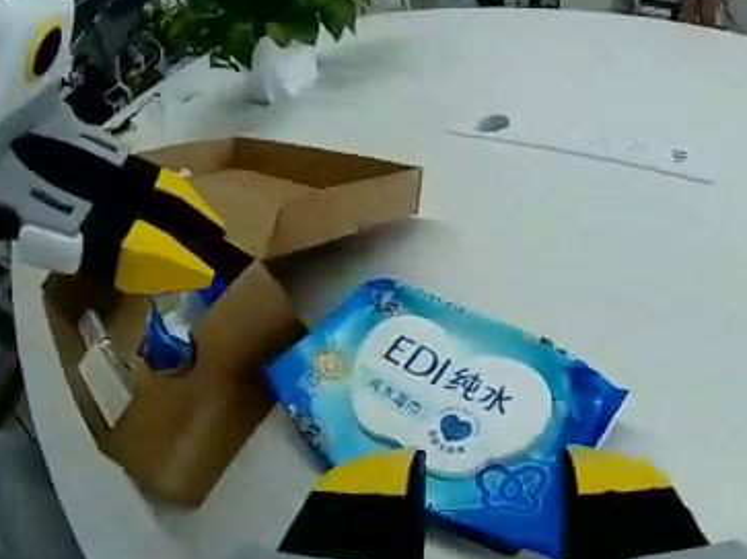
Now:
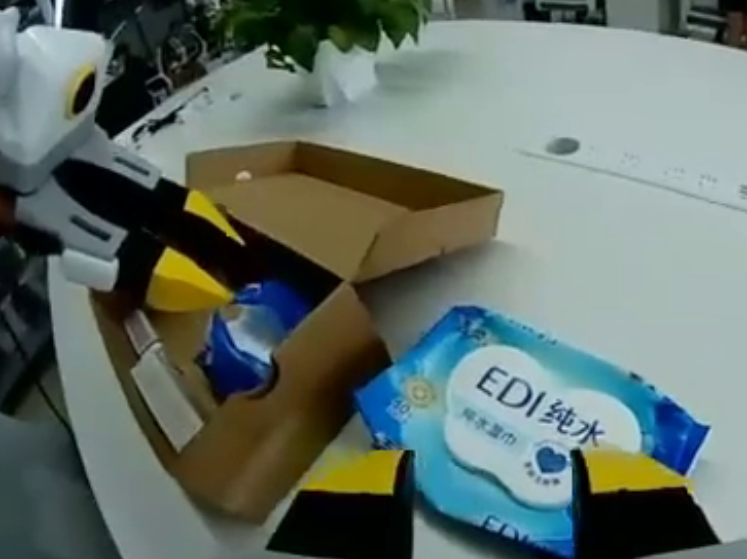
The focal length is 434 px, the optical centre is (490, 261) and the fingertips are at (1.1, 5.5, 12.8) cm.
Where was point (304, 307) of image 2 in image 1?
[221, 287]
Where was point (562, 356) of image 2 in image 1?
[471, 324]
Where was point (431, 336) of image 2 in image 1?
[343, 309]
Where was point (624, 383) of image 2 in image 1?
[534, 348]
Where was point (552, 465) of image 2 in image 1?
[457, 433]
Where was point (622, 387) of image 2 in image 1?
[532, 352]
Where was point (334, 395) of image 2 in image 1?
[251, 372]
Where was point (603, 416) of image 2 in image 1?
[512, 382]
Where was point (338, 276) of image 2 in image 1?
[250, 255]
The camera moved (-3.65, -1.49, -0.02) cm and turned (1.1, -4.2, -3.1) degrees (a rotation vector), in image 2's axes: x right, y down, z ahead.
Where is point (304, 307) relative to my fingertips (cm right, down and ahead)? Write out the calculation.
Match in image 1: (221, 287)
Lens distortion: too large to triangulate
Depth by eye ≈ 27.6 cm
Right of the camera ≈ -12.6 cm
Down from the camera ≈ 3.1 cm
From the fingertips = (right, down, depth) − fingertips = (-12.6, 3.1, 27.6) − (1.1, 5.5, 12.8) = (-13.7, -2.4, 14.8) cm
Between the fingers? no
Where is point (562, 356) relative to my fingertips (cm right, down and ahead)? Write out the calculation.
Match in image 1: (471, 324)
Lens distortion: small
With the camera's turn undone = (471, 324) rotated by (-1.1, 4.2, 3.1) degrees = (499, 332)
Parallax in x = 499 − 562 = -63 px
Pixels from centre = 499 − 490 = 9 px
Depth = (focal length × move right − pixels from centre × move ahead) / parallax = (434 × (-3.65) − 9 × (-0.02)) / (-63) = (-1584.1 − (-0.18)) / (-63) = -1583.92 / (-63) = 25.1 cm
Right of the camera ≈ 4.3 cm
Down from the camera ≈ 5.6 cm
From the fingertips = (right, down, depth) − fingertips = (4.3, 5.6, 25.1) − (1.1, 5.5, 12.8) = (3.2, 0.1, 12.3) cm
Between the fingers? no
